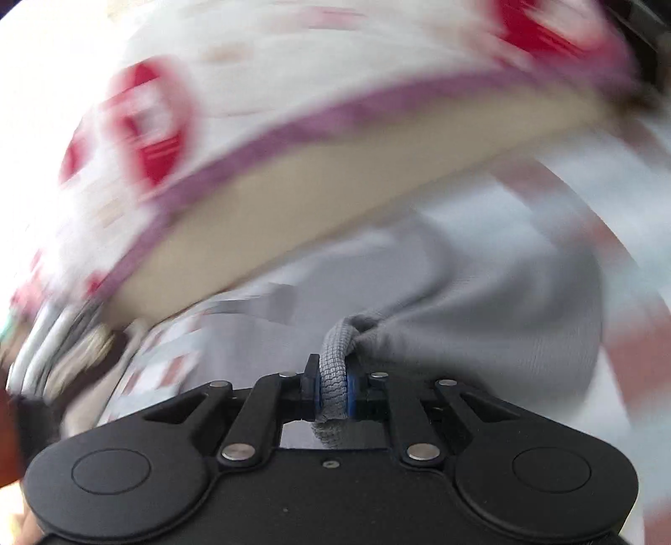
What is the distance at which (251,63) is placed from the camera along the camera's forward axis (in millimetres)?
313

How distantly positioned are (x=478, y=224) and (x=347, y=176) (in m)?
0.206

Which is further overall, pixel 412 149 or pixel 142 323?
pixel 142 323

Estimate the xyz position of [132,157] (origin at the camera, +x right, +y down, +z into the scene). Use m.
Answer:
(-0.346, -0.243, 0.420)

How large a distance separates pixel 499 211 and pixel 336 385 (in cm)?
27.0

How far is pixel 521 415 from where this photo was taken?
64 mm

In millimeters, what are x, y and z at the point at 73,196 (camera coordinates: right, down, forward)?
(-608, -235, 513)

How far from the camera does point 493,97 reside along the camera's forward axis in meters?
0.295

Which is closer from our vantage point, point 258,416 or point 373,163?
point 258,416

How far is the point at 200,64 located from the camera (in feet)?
1.035

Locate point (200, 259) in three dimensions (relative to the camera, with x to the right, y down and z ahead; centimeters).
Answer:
(-25.4, -7.0, 56.8)

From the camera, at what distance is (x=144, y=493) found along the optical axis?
0.038 metres

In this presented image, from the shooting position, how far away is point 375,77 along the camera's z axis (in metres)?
0.304

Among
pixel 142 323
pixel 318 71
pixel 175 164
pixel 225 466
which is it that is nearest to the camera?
pixel 225 466

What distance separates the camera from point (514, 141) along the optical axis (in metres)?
0.327

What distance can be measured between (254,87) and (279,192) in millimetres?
168

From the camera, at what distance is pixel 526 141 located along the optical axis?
1.052 ft

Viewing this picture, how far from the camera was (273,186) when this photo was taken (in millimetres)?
444

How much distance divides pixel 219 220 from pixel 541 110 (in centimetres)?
54.1

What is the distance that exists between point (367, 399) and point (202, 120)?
44.5 centimetres

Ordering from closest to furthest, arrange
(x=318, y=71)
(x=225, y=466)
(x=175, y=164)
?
(x=225, y=466)
(x=318, y=71)
(x=175, y=164)

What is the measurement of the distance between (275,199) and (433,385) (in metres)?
0.425

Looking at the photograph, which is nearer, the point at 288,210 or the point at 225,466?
the point at 225,466
